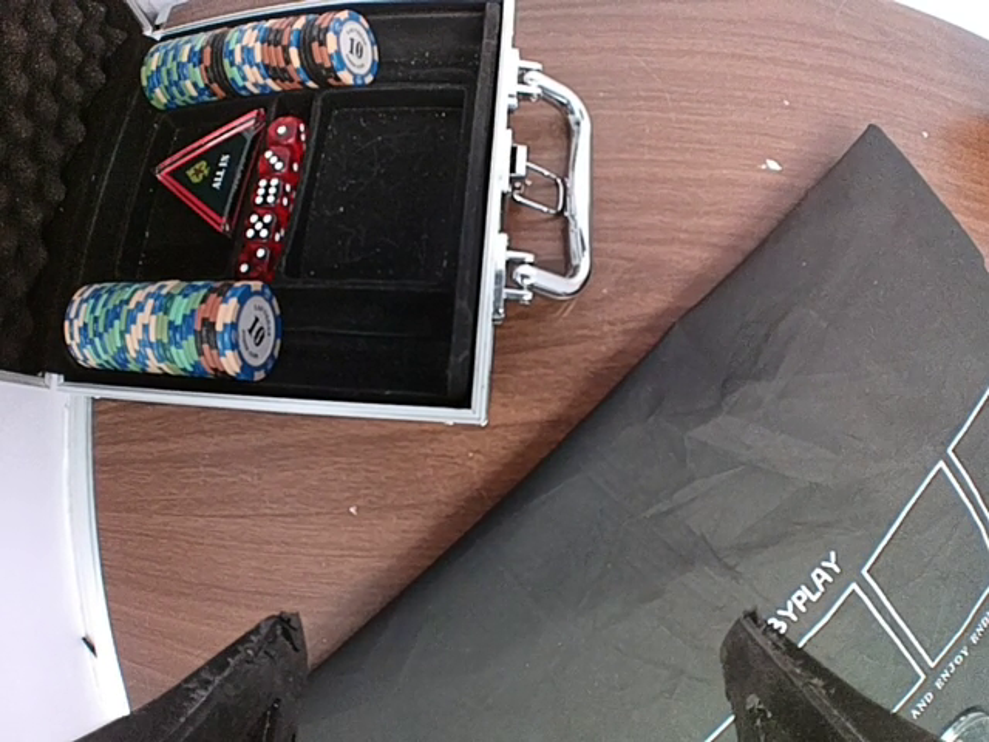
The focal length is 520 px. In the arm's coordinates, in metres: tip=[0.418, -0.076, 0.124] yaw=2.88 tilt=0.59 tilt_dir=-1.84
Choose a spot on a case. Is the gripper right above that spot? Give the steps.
Case: at (399, 274)
Spot straight below the gripper: (516, 563)
Error right in the picture ≈ -0.048 m
Error up in the picture ≈ 0.116 m
Picture right, in the arm's axes = (cos(yaw), sin(yaw)) = (cos(2.88), sin(2.88)) = (-0.966, 0.259)
Picture up, in the arm's axes = (-sin(yaw), cos(yaw)) = (-0.259, -0.966)
Move = error right × picture right + error up × picture up = -0.048 × (-0.966, 0.259) + 0.116 × (-0.259, -0.966) = (0.016, -0.124) m
New position = tip + move = (0.418, -0.076) + (0.016, -0.124) = (0.434, -0.200) m
Length of the move = √(0.016² + (-0.124)²) = 0.125 m
Lined up (within 0.02 m)? 0.125 ≥ 0.02, so no
